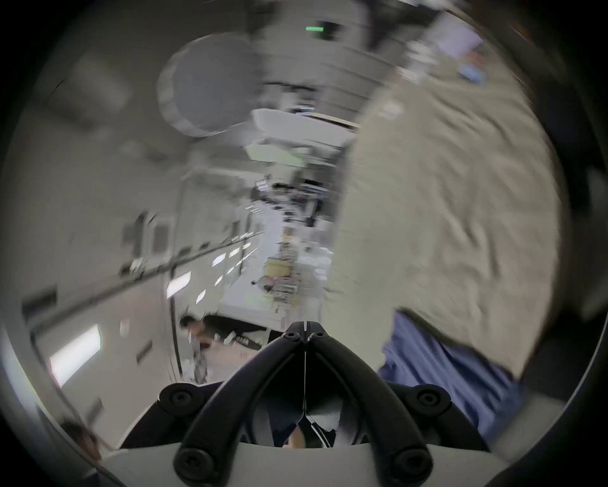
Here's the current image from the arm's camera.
camera depth of the blue garment at (437, 368): 243 millimetres
the sheet at (444, 198) range from camera: 307 millimetres
straight-line distance the blue garment at (437, 368) to the surface at (390, 169): 580 millimetres
depth of the surface at (366, 173): 720 millimetres
camera depth of the surface at (257, 260): 7467 millimetres
